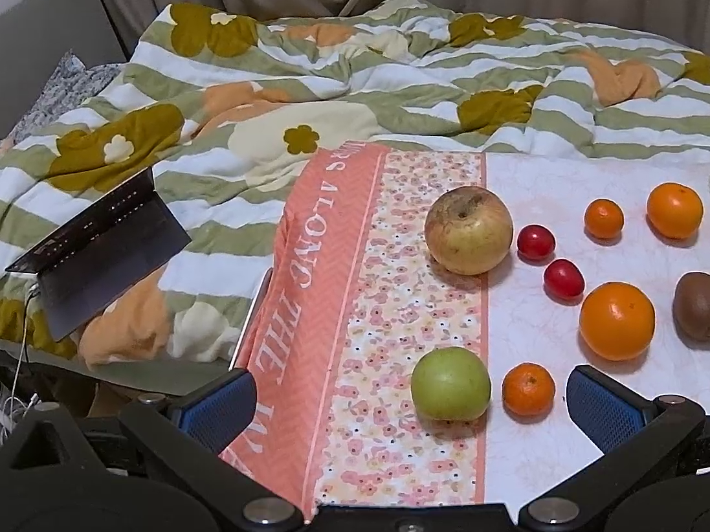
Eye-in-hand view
Query: Any idea how wide the green round fruit at (449,378) is? Answer in centimetres.
Result: 5.0 centimetres
Query: How far is the green round fruit at (449,378) located from the dark laptop at (125,235)? Answer in centimetres.
Result: 72.5 centimetres
